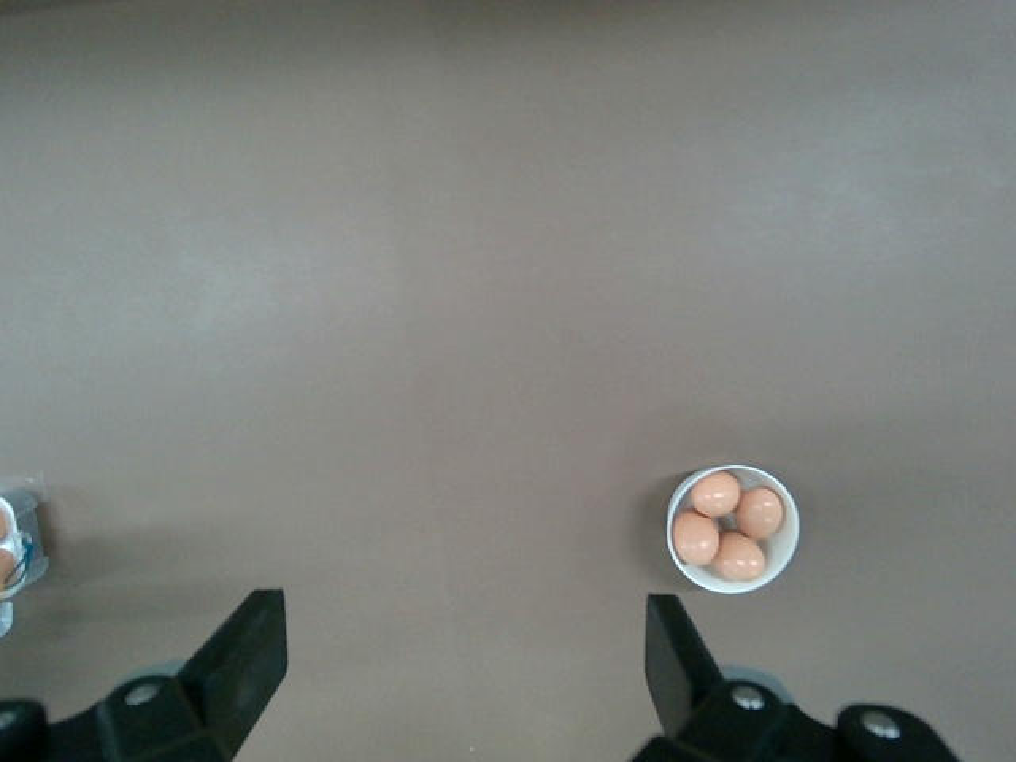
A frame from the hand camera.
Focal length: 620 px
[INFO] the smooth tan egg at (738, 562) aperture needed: 4.2 cm
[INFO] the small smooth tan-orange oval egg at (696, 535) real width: 4.0 cm
